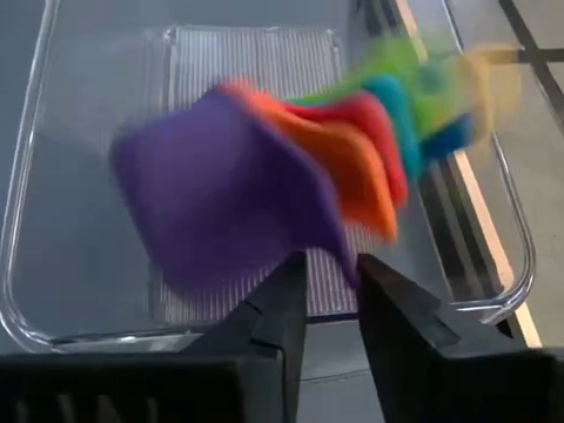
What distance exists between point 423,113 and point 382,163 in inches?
1.09

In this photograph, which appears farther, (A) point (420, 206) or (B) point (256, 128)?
(A) point (420, 206)

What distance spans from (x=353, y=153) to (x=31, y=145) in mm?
199

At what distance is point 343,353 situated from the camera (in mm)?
200

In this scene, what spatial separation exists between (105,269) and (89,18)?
185mm

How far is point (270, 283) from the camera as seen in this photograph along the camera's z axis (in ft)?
0.278

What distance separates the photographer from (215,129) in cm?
13.7

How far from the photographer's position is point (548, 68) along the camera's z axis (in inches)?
53.90

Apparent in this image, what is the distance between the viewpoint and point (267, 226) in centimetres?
14.2

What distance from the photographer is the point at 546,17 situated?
4.942 feet

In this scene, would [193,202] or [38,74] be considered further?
[38,74]

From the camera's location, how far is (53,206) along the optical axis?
0.219 metres

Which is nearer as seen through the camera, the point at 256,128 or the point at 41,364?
the point at 41,364

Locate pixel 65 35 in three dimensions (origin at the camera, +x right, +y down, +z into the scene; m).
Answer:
(-0.147, -0.119, 0.267)

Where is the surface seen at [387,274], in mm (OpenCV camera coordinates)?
(25, 15, 90)

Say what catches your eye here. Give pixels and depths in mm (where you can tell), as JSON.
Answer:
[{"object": "clear basket", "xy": [35, 236]}, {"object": "nested measuring cups", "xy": [247, 200], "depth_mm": 140}]

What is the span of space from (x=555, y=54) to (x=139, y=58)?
1.700m

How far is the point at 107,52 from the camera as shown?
0.266 m
